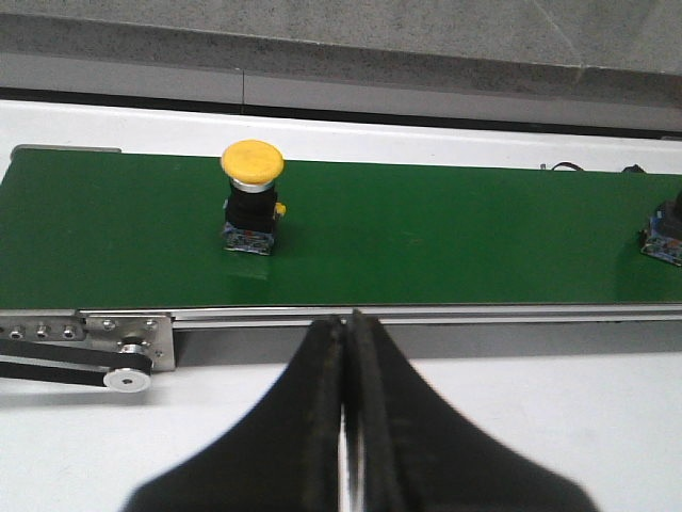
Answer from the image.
**Question:** Camera-to-spot at pixel column 90, row 176 range? No need to be exact.
**Answer:** 392 millimeters

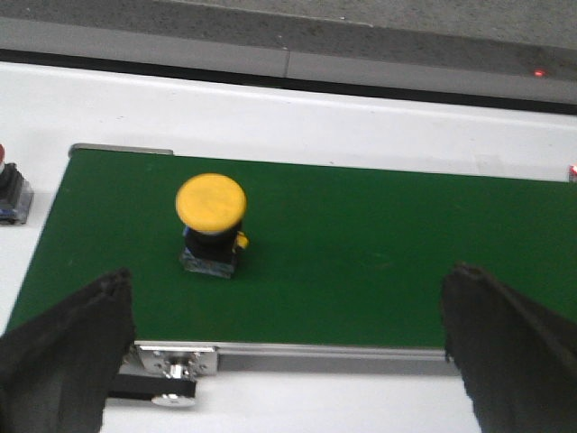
**Question:** Camera-to-spot at pixel column 139, row 259 range? No need to be exact.
**Answer:** 298 millimeters

